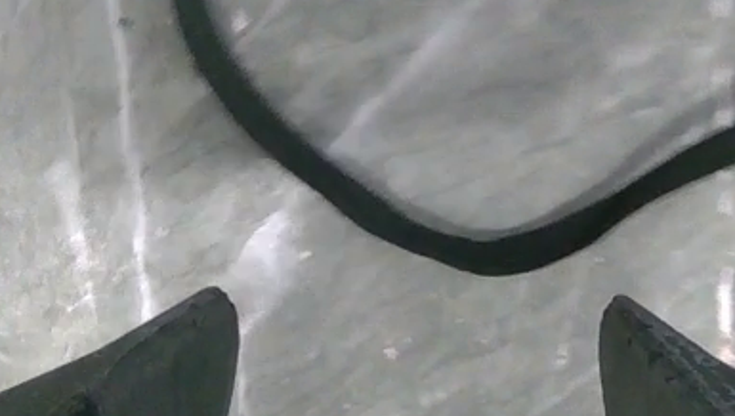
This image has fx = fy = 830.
Q1. Distance of pixel x=514, y=172 from camera < 25 cm?
A1. Yes.

Q2. How far away does pixel x=474, y=147 sit from the point where this was shot? No need to be exact. Use a full sentence.
A2. The camera's distance to pixel x=474, y=147 comes out to 18 cm.

Q3. Between pixel x=478, y=405 and pixel x=606, y=62, which is further from where the shot was taken? Use a full sentence.
A3. Of pixel x=606, y=62 and pixel x=478, y=405, the more distant from the viewpoint is pixel x=478, y=405.

Q4. Figure out whether pixel x=472, y=331 or pixel x=67, y=399 is nearer the camera. Use a full sentence.
A4. From the camera's viewpoint, the closer of pixel x=67, y=399 and pixel x=472, y=331 is pixel x=67, y=399.

Q5. how far away is pixel x=535, y=107 from the camera in this shot
No need to be exact. Use a full sentence.
A5. Pixel x=535, y=107 sits 18 cm from the camera.

